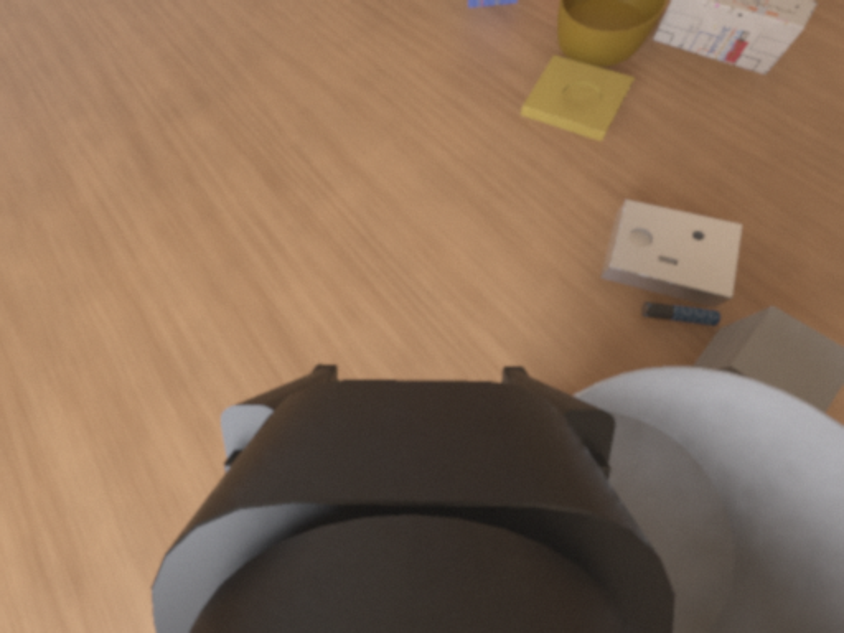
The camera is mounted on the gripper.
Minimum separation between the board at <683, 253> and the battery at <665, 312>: 5 mm
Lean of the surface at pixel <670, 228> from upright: 90 deg
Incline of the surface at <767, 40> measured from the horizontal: 90 deg
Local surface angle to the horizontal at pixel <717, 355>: 90 deg
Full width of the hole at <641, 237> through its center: 15 mm
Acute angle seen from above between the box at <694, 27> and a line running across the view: 35 deg
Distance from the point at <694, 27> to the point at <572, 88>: 107 mm
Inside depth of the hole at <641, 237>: 4 mm
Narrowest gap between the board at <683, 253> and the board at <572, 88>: 69 mm
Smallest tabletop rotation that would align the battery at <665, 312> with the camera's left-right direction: 11 deg
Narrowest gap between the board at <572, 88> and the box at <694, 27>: 58 mm
